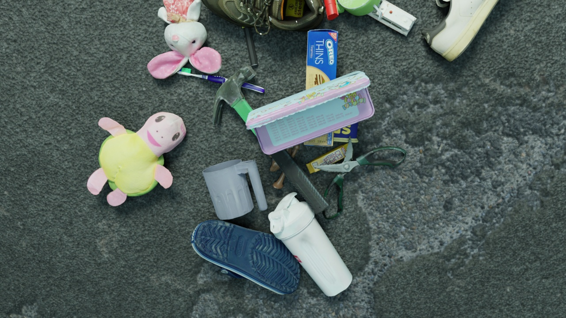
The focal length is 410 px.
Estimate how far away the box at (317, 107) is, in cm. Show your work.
Opposite edges: (246, 128), (370, 82)
Real size parallel to the image plane ≈ 22.2 cm
Apparent size = √((370 - 246)² + (128 - 82)²) = 132 px
Distance = focal length · real size / apparent size = 410 · 22.2 / 132 = 69.0 cm
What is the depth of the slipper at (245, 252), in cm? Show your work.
Opposite edges: (193, 230), (300, 278)
Real size parallel to the image plane ≈ 24.7 cm
Apparent size = √((300 - 193)² + (278 - 230)²) = 117 px
Distance = focal length · real size / apparent size = 410 · 24.7 / 117 = 86.6 cm
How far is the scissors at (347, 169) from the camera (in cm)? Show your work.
Opposite edges: (323, 215), (403, 149)
Real size parallel to the image plane ≈ 21.5 cm
Apparent size = √((403 - 323)² + (215 - 149)²) = 104 px
Distance = focal length · real size / apparent size = 410 · 21.5 / 104 = 84.8 cm
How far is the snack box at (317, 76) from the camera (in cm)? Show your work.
Opposite edges: (323, 29), (317, 146)
Real size parallel to the image plane ≈ 21.5 cm
Apparent size = √((323 - 317)² + (146 - 29)²) = 117 px
Distance = focal length · real size / apparent size = 410 · 21.5 / 117 = 75.3 cm
